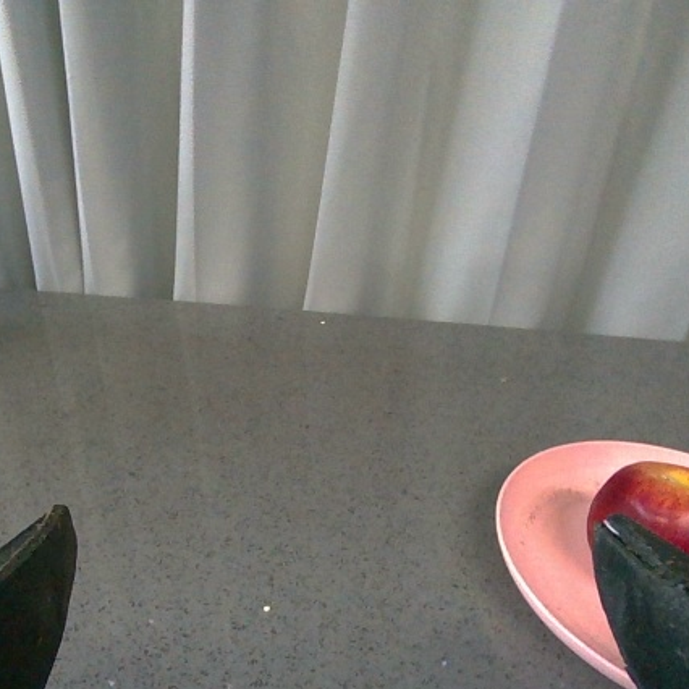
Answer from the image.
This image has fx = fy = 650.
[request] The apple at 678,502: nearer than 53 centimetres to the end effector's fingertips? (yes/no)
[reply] Yes
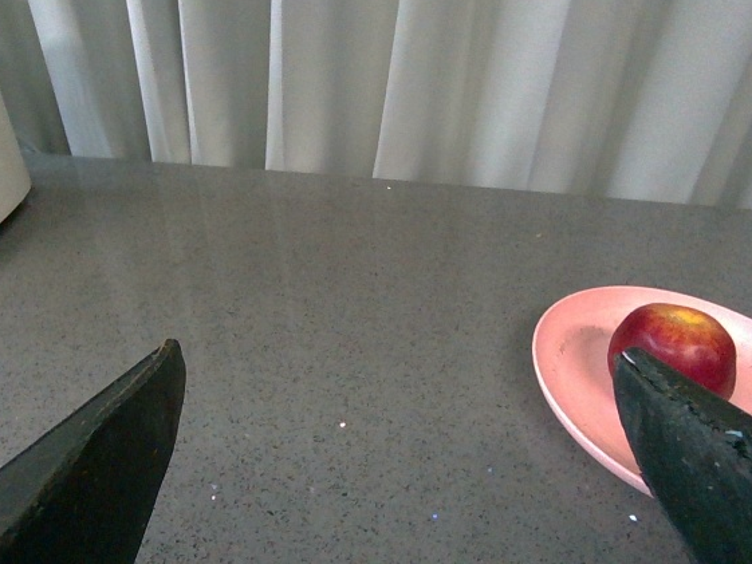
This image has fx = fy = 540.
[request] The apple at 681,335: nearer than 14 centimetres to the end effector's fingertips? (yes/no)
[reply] No
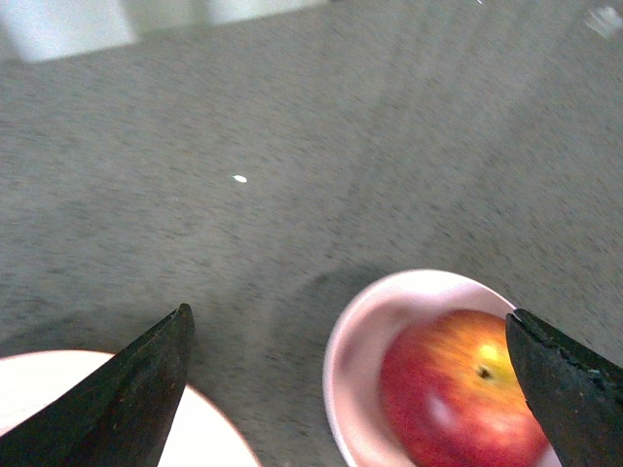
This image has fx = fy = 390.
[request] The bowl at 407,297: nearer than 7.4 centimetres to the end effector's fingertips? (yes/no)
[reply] No
